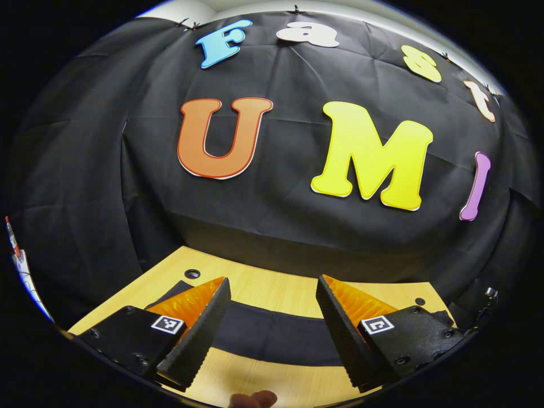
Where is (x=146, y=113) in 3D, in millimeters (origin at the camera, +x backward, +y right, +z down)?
(-481, -481, -395)

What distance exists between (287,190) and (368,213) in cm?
24.8

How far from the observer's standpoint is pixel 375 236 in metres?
0.48

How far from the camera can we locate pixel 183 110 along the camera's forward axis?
49.5 centimetres

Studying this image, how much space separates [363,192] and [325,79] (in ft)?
1.30

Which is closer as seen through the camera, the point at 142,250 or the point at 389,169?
the point at 389,169

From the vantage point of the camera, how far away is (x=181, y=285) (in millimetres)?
436

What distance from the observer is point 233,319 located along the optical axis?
35.4 centimetres

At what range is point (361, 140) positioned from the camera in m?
0.42

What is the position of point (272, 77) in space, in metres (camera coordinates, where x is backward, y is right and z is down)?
(-0.425, -0.002, -0.436)

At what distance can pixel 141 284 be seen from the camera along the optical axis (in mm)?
389

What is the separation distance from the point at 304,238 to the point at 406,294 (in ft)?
1.76

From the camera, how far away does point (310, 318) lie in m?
0.39

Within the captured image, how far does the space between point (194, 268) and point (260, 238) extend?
0.27 m

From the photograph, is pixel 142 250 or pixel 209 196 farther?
pixel 142 250

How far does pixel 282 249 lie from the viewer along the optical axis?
545mm

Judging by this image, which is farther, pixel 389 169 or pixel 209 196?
pixel 209 196
